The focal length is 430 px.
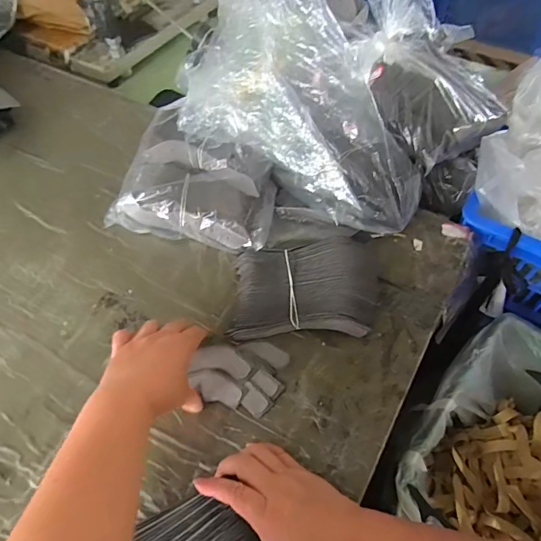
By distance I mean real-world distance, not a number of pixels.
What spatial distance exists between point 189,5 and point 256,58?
23.22 inches

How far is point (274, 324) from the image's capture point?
0.497 meters

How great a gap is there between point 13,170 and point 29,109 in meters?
0.131

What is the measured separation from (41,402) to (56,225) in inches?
10.31

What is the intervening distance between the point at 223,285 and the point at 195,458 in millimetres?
211

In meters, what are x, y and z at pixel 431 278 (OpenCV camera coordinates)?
(0.212, 0.011, 0.546)

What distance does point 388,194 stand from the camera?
0.539 metres

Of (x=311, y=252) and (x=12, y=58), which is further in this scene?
(x=12, y=58)

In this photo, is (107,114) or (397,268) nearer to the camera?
(397,268)

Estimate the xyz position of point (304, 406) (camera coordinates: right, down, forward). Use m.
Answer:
(0.038, 0.151, 0.465)

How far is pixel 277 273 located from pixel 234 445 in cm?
20.3

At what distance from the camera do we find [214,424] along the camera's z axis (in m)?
0.464

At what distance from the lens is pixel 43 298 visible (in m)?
0.572

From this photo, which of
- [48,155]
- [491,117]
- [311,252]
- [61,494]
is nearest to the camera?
[61,494]

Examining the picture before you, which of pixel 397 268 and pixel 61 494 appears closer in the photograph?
pixel 61 494

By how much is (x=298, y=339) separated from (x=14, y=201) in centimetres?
47.9

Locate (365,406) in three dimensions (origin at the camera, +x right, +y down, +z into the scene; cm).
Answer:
(10.6, 15.1, 46.2)

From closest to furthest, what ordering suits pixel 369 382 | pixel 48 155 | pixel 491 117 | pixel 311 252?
pixel 369 382, pixel 311 252, pixel 491 117, pixel 48 155

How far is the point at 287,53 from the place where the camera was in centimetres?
53.1

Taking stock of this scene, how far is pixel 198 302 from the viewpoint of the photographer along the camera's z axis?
552 mm

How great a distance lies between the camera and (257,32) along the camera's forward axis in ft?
1.764

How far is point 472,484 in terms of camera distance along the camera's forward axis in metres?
0.698

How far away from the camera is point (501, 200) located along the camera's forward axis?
21.65 inches
